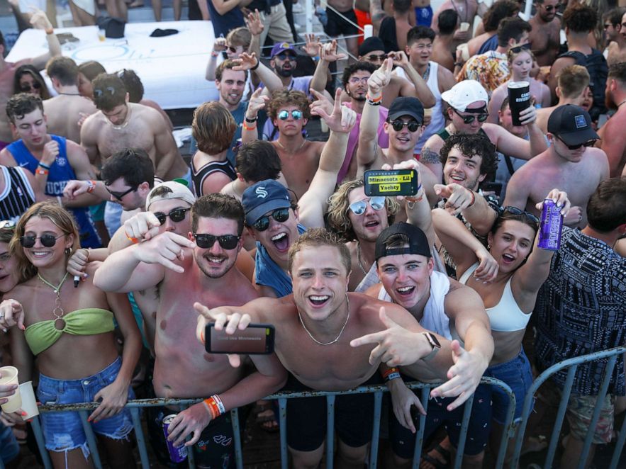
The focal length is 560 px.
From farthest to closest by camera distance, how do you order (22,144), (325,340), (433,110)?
(433,110), (22,144), (325,340)

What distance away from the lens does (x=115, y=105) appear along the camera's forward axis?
471 centimetres

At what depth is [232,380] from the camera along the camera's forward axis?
2.88 metres

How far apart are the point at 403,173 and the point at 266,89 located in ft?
10.1

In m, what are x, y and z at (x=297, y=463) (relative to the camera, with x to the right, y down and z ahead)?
(-0.09, 1.29, 3.15)

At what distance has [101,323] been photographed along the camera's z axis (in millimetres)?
3006

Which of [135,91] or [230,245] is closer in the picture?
[230,245]

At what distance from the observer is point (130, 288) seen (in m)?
2.76

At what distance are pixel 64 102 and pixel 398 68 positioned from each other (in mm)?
3278

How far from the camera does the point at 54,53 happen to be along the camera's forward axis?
693 centimetres

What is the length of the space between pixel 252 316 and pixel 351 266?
2.94 feet

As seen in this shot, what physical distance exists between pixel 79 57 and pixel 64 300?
6347 mm

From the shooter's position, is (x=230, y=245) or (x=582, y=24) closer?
(x=230, y=245)

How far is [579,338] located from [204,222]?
2258 mm

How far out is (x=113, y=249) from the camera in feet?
10.8

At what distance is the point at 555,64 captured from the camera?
5.90 meters

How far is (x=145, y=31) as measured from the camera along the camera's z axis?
9.20 metres

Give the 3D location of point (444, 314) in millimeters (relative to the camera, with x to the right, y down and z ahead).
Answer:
(651, 398, 2773)

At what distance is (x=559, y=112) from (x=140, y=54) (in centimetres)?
652

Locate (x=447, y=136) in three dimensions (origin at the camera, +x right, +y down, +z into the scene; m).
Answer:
(1.06, -0.77, 4.40)

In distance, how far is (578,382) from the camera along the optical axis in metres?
3.28

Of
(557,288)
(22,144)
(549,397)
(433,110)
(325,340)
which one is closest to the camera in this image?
(325,340)

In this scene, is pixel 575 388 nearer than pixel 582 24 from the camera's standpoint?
Yes
